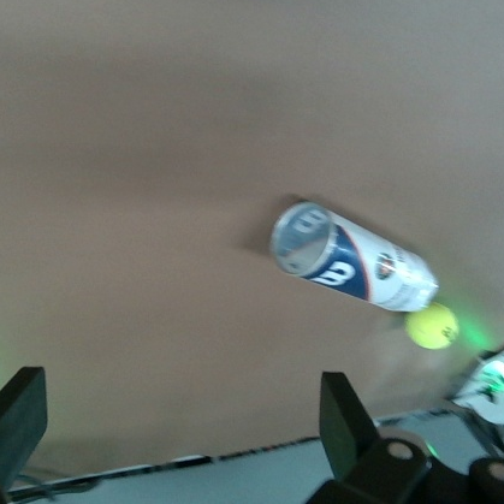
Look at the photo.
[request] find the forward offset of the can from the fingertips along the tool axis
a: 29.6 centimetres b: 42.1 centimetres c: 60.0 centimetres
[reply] a
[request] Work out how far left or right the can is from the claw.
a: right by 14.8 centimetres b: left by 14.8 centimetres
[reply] a
